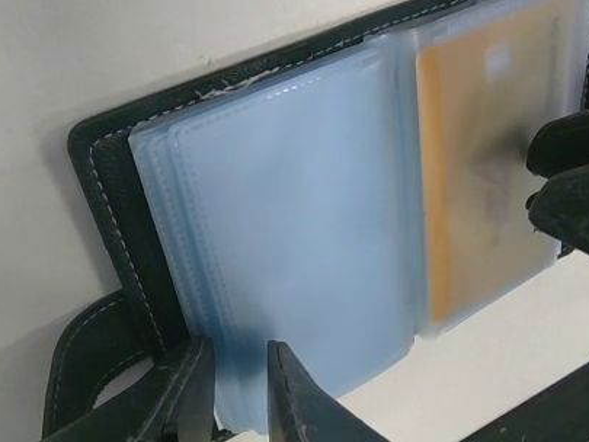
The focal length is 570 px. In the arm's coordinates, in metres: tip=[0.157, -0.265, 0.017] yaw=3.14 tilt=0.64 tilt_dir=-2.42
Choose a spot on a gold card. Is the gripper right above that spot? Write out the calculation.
Gold card: at (496, 165)
Spot straight below the gripper: (237, 346)
Error right in the image: about 0.083 m
Error up in the image: about 0.039 m
Image right, in the arm's axes = (cos(yaw), sin(yaw)) = (cos(3.14), sin(3.14)) = (-1.000, 0.002)
Image up, in the arm's axes = (-sin(yaw), cos(yaw)) = (-0.002, -1.000)
Move = error right * image right + error up * image up = 0.083 * (-1.000, 0.002) + 0.039 * (-0.002, -1.000) = (-0.083, -0.039) m
Goal = tip + move = (0.157, -0.265) + (-0.083, -0.039) = (0.074, -0.304) m
Distance to move = sqrt((-0.083)^2 + (-0.039)^2) = 0.092 m
Lined up (within 0.02 m)? 0.092 >= 0.02, so no
